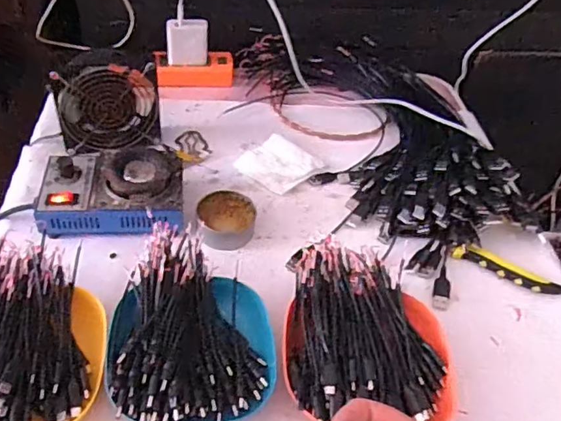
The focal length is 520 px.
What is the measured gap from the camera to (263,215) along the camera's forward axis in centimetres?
58.8

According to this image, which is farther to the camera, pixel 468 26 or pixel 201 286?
pixel 468 26

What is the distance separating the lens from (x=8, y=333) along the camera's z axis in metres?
0.40

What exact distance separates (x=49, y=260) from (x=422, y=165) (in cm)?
41.4

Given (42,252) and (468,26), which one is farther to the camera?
(468,26)

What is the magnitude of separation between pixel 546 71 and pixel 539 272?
0.47 meters

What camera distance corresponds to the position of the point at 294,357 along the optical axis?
43.7 cm

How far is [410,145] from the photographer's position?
2.124 ft

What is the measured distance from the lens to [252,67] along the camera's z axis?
0.77 metres

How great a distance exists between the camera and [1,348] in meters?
0.39

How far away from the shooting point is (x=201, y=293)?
456 mm

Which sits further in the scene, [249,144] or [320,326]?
[249,144]

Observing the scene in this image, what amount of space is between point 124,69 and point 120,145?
9.2cm

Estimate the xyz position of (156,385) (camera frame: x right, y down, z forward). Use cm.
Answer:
(-9.4, 13.2, 38.2)

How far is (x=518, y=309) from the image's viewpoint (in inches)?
20.88

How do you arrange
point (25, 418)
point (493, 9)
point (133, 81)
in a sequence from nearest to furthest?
point (25, 418), point (133, 81), point (493, 9)

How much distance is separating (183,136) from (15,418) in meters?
0.40

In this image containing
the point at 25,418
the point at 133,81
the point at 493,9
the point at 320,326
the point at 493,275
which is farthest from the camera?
the point at 493,9

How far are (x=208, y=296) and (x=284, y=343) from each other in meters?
0.08

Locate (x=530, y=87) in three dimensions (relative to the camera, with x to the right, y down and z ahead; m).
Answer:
(0.409, -0.203, 0.910)

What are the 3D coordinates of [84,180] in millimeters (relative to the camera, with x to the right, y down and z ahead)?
(-210, -32, 538)

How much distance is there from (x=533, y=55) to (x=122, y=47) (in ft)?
2.10

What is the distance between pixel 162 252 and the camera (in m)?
0.46
